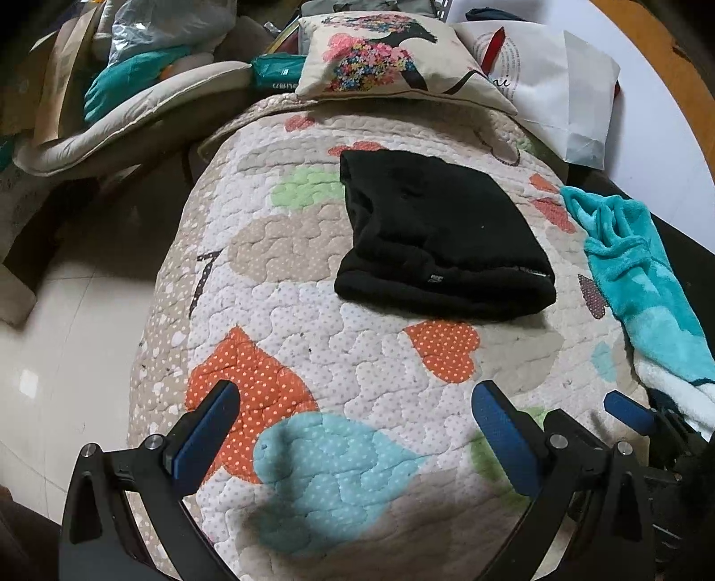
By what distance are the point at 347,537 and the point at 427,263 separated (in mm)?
175

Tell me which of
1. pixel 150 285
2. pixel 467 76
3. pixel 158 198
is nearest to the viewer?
pixel 467 76

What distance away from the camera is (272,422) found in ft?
0.464

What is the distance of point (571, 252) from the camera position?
0.308 metres

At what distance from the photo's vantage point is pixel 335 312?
0.613ft

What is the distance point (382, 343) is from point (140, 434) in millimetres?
194

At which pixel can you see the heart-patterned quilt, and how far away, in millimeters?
(322,340), 174 millimeters

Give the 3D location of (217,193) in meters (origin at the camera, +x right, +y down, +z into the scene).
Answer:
(-0.153, -0.119, 0.259)

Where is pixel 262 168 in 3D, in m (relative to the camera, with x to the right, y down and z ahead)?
(-0.111, -0.157, 0.284)

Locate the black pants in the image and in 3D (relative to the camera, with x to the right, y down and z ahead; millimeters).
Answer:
(440,237), at (59, -45, 185)

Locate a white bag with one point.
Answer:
(554,90)

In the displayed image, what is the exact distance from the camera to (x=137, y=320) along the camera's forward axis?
0.502 m

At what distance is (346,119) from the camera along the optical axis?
0.361 meters

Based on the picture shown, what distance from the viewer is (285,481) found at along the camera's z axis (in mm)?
122

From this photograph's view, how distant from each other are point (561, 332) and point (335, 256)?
0.780 ft

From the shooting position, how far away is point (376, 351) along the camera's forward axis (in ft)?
0.580

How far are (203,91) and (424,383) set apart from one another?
20.30 inches

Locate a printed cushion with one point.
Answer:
(384, 58)

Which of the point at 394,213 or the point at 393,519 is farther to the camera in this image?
the point at 394,213

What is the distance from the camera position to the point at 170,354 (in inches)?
6.47

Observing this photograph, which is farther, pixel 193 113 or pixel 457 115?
pixel 457 115
